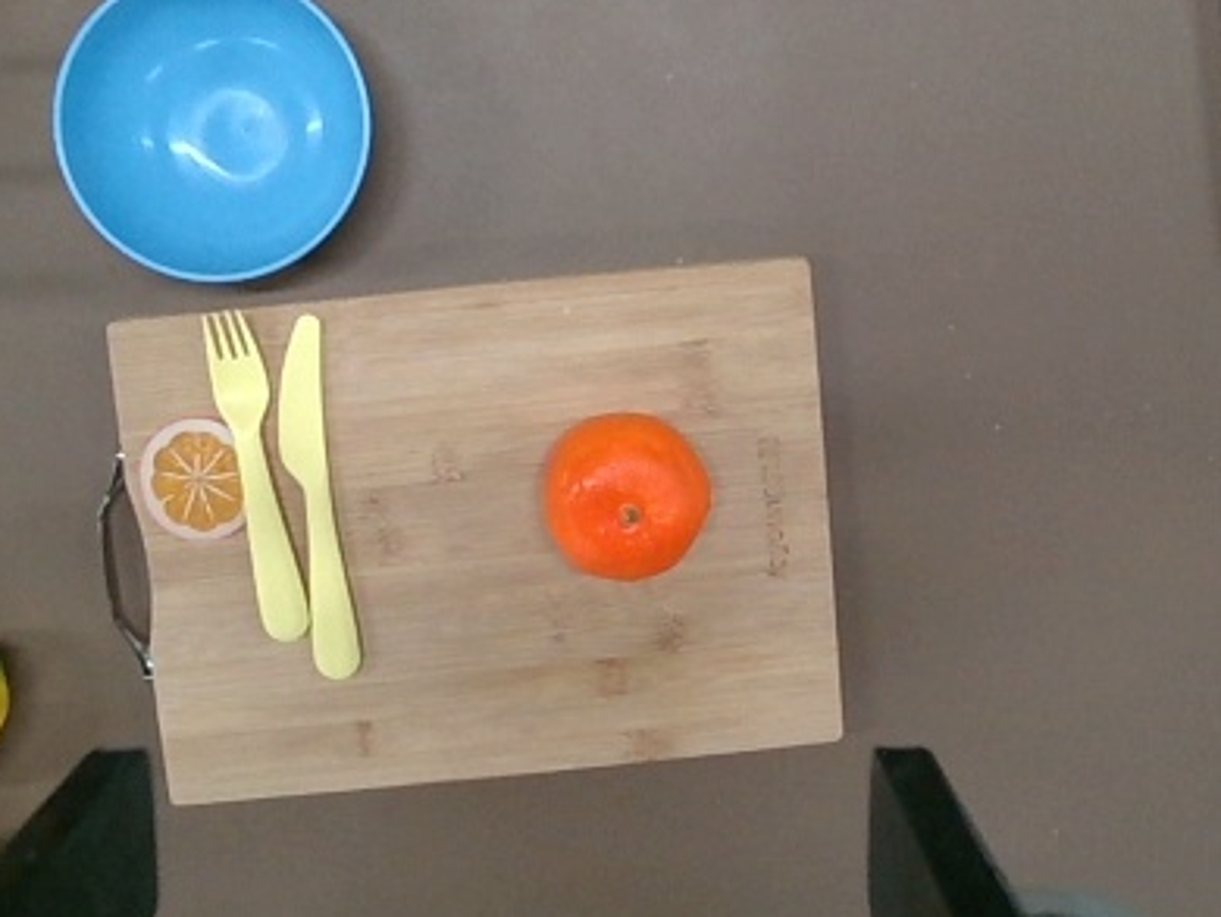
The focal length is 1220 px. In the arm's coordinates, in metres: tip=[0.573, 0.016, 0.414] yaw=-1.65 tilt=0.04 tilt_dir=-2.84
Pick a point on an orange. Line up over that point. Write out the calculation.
Orange: at (627, 492)
Going straight down, the gripper lands at: (558, 344)
Error right in the picture ≈ 0.030 m
Error up in the picture ≈ -0.056 m
Picture right, in the arm's axes = (cos(yaw), sin(yaw)) = (cos(-1.65), sin(-1.65)) = (-0.079, -0.997)
Picture up, in the arm's axes = (-sin(yaw), cos(yaw)) = (0.997, -0.079)
Move = error right * picture right + error up * picture up = 0.030 * (-0.079, -0.997) + (-0.056) * (0.997, -0.079) = (-0.058, -0.025) m
New position = tip + move = (0.573, 0.016) + (-0.058, -0.025) = (0.515, -0.009) m
Distance to move = sqrt((-0.058)^2 + (-0.025)^2) = 0.063 m
Already lined up (within 0.02 m)? 0.063 >= 0.02, so no
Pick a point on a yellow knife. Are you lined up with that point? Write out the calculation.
Yellow knife: at (302, 399)
Going straight down, the gripper lands at: (558, 344)
Error right in the picture ≈ -0.120 m
Error up in the picture ≈ -0.024 m
Picture right, in the arm's axes = (cos(yaw), sin(yaw)) = (cos(-1.65), sin(-1.65)) = (-0.079, -0.997)
Picture up, in the arm's axes = (-sin(yaw), cos(yaw)) = (0.997, -0.079)
Move = error right * picture right + error up * picture up = -0.120 * (-0.079, -0.997) + (-0.024) * (0.997, -0.079) = (-0.014, 0.122) m
New position = tip + move = (0.573, 0.016) + (-0.014, 0.122) = (0.559, 0.138) m
Distance to move = sqrt((-0.014)^2 + 0.122^2) = 0.123 m
Lined up (within 0.02 m)? 0.123 >= 0.02, so no
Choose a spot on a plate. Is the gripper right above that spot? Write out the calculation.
Plate: at (211, 98)
Going straight down, the gripper lands at: (558, 344)
Error right in the picture ≈ -0.156 m
Error up in the picture ≈ 0.116 m
Picture right, in the arm's axes = (cos(yaw), sin(yaw)) = (cos(-1.65), sin(-1.65)) = (-0.079, -0.997)
Picture up, in the arm's axes = (-sin(yaw), cos(yaw)) = (0.997, -0.079)
Move = error right * picture right + error up * picture up = -0.156 * (-0.079, -0.997) + 0.116 * (0.997, -0.079) = (0.128, 0.146) m
New position = tip + move = (0.573, 0.016) + (0.128, 0.146) = (0.701, 0.162) m
Distance to move = sqrt(0.128^2 + 0.146^2) = 0.194 m
Lined up (within 0.02 m)? 0.194 >= 0.02, so no
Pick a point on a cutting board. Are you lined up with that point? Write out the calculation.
Cutting board: at (508, 661)
Going straight down, the gripper lands at: (558, 344)
Error right in the picture ≈ -0.027 m
Error up in the picture ≈ -0.154 m
Picture right, in the arm's axes = (cos(yaw), sin(yaw)) = (cos(-1.65), sin(-1.65)) = (-0.079, -0.997)
Picture up, in the arm's axes = (-sin(yaw), cos(yaw)) = (0.997, -0.079)
Move = error right * picture right + error up * picture up = -0.027 * (-0.079, -0.997) + (-0.154) * (0.997, -0.079) = (-0.151, 0.039) m
New position = tip + move = (0.573, 0.016) + (-0.151, 0.039) = (0.422, 0.055) m
Distance to move = sqrt((-0.151)^2 + 0.039^2) = 0.156 m
Lined up (within 0.02 m)? 0.156 >= 0.02, so no
